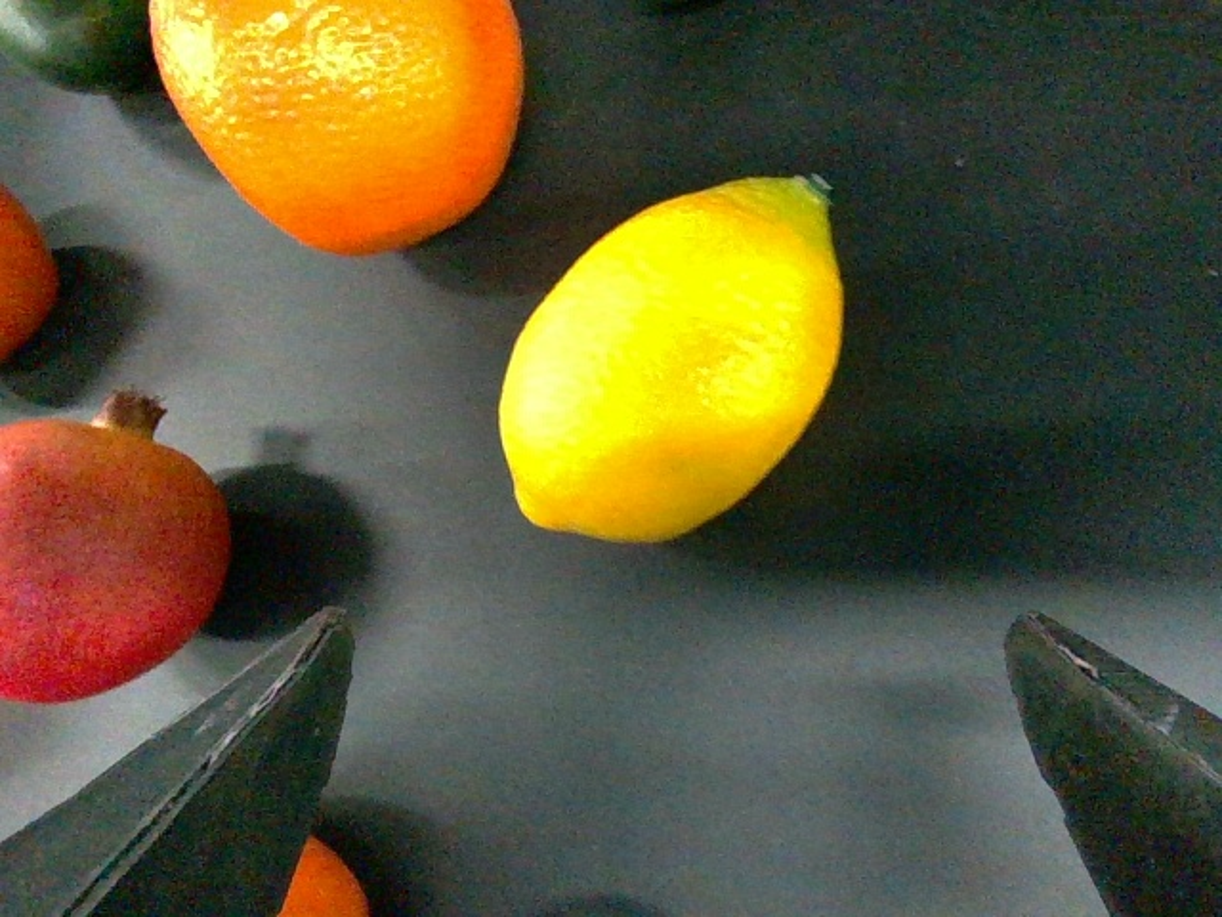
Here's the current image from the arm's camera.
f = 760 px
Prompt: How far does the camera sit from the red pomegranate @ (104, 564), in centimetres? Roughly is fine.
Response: 19 centimetres

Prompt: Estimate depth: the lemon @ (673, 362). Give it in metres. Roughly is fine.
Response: 0.14 metres

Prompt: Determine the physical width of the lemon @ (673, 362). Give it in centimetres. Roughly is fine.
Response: 7 centimetres

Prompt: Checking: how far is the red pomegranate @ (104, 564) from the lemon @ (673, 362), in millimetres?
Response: 154 millimetres

